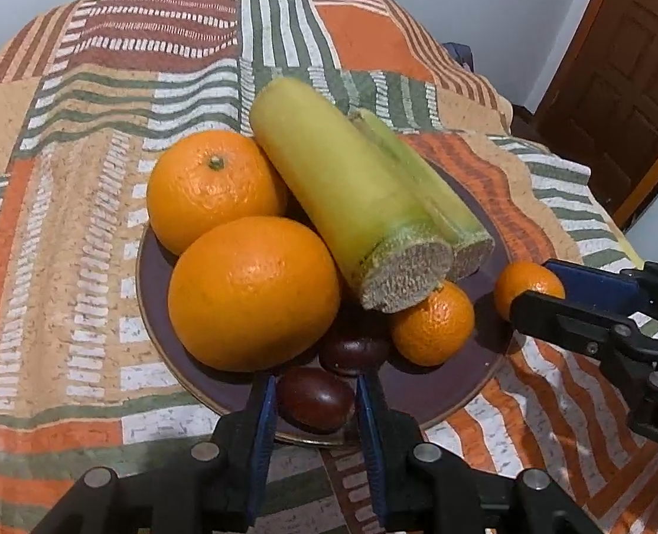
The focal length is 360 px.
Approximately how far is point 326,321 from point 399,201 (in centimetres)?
4.9

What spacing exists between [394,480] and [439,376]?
84 millimetres

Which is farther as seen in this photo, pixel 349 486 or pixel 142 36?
pixel 142 36

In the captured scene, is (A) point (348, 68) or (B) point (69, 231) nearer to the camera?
(B) point (69, 231)

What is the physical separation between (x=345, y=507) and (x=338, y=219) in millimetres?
101

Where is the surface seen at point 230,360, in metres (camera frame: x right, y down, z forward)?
(-0.034, 0.032, 0.118)

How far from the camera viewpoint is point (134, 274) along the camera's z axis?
0.162 m

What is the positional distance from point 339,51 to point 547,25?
6.130 feet

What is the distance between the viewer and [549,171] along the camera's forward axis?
0.918 feet

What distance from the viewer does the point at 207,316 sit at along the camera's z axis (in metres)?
0.107

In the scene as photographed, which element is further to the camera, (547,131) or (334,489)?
(547,131)

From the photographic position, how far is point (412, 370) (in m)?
0.150

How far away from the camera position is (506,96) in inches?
68.57

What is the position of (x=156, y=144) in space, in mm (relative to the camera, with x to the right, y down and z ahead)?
(-118, -87, 222)

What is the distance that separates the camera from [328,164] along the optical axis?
12.3 centimetres

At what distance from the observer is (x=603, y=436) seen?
0.133m

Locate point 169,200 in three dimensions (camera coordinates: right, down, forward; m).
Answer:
(-0.066, -0.029, 0.139)

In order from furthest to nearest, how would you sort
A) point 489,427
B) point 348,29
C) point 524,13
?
1. point 524,13
2. point 348,29
3. point 489,427

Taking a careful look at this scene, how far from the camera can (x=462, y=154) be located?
0.270 meters

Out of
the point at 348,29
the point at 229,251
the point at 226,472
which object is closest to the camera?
the point at 226,472

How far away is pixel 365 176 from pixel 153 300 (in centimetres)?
10.3

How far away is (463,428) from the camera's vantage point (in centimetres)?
13.3
